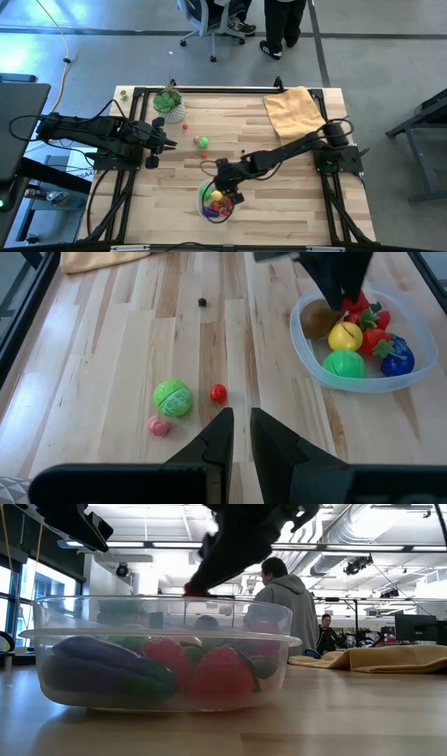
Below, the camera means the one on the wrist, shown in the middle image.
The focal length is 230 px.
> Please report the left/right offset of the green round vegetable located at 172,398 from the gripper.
left: 7.6 cm
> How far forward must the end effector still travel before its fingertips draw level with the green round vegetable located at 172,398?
15.8 cm
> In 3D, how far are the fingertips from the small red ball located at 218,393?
19.2 cm
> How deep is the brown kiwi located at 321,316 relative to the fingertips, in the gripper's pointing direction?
23.0 cm
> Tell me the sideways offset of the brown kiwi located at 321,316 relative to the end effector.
right: 12.3 cm
